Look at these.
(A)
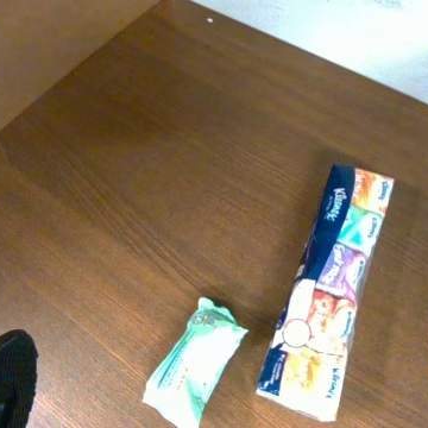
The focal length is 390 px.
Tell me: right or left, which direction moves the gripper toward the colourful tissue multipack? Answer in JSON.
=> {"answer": "right"}
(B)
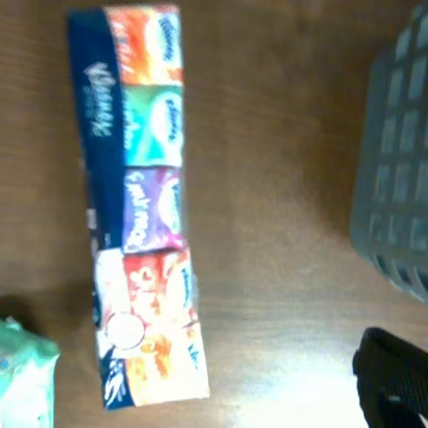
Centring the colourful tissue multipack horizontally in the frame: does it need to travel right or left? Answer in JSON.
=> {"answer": "right"}
